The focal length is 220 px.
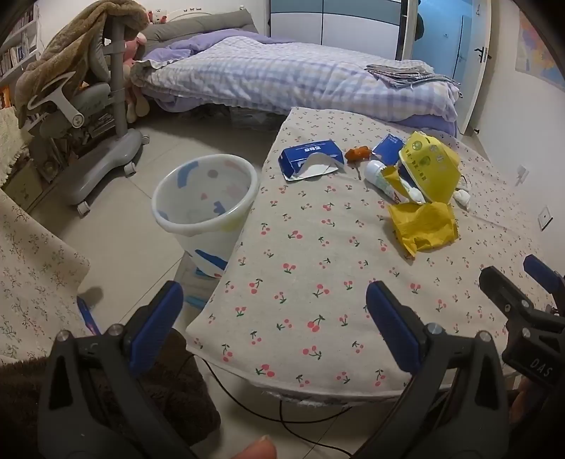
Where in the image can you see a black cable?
(282, 421)

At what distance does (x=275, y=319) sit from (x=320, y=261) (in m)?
0.08

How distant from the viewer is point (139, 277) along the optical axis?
552 mm

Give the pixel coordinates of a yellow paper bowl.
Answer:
(429, 167)

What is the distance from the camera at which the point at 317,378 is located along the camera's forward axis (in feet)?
0.52

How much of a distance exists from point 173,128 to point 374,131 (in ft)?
3.89

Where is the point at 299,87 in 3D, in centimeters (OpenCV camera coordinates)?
(8.2, -43.3, 60.0)

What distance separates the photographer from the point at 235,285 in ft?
0.74

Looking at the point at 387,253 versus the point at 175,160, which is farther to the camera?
the point at 175,160

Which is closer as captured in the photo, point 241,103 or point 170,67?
point 241,103

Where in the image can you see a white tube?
(382, 180)

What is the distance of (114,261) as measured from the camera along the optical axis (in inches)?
22.87

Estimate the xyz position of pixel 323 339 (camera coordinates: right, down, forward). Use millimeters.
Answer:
(46, 110, 179)

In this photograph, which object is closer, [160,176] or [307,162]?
[307,162]

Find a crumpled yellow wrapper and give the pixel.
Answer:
(421, 228)

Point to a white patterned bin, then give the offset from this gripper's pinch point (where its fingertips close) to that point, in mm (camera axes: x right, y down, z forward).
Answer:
[206, 208], offset (-155, -67, 350)

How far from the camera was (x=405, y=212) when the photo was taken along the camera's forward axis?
0.798 ft

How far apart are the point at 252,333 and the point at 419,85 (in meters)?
0.64

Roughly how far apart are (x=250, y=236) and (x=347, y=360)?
0.18 meters

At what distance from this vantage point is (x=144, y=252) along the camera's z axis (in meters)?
0.61

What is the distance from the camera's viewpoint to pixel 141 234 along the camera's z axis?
2.153ft

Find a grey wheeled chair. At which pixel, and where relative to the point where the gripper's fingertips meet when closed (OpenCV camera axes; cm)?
(119,88), offset (-80.2, -73.2, 62.2)

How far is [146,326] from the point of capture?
2.60 inches
